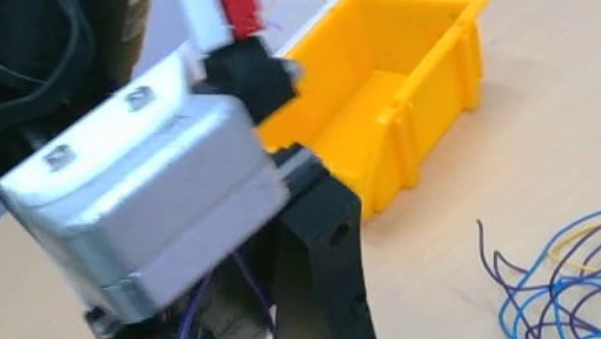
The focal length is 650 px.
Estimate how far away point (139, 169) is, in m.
0.118
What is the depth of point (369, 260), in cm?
44.3
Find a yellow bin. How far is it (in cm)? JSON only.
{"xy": [392, 58], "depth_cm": 54.7}
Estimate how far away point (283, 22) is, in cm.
60.9
